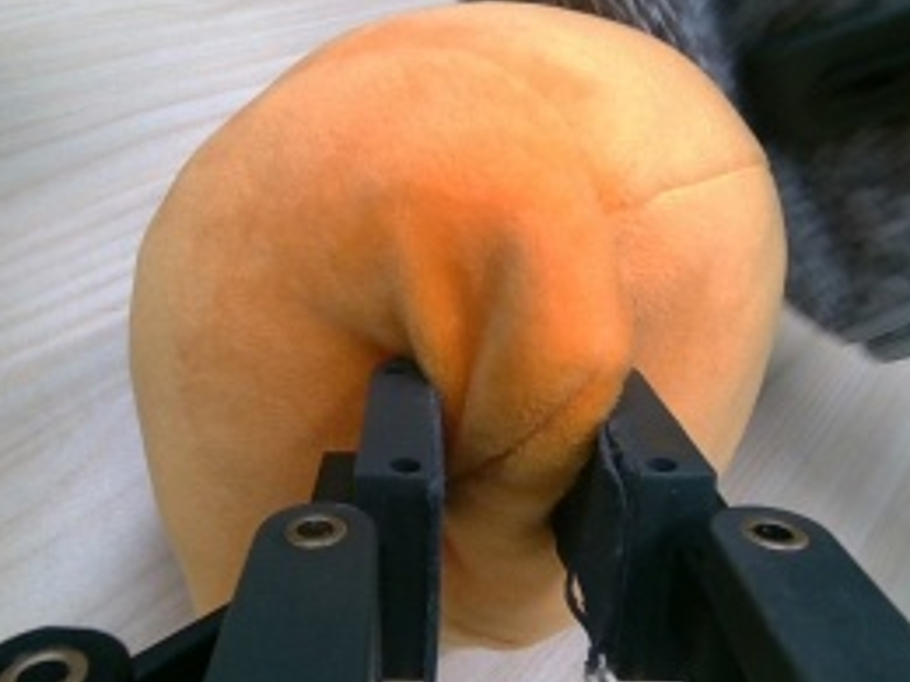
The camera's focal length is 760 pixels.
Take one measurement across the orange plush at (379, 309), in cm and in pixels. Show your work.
Actual size ≈ 9.3 cm
Edge pixels: (139, 276), (766, 363)
Size in the image = sqrt((766 - 139)^2 + (363 - 276)^2) = 633 px
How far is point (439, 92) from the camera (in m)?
0.089
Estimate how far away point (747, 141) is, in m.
0.116
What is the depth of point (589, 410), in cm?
8.6
